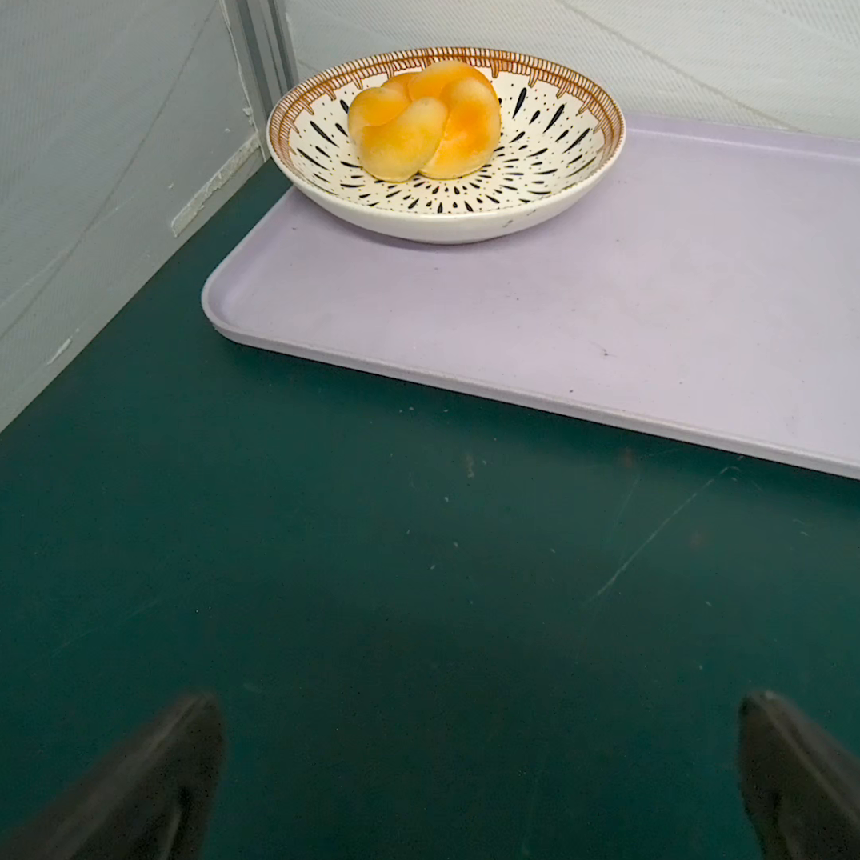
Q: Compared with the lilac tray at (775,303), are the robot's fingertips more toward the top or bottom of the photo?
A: bottom
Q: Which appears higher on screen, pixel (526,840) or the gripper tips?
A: the gripper tips
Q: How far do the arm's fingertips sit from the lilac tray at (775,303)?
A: 25 cm
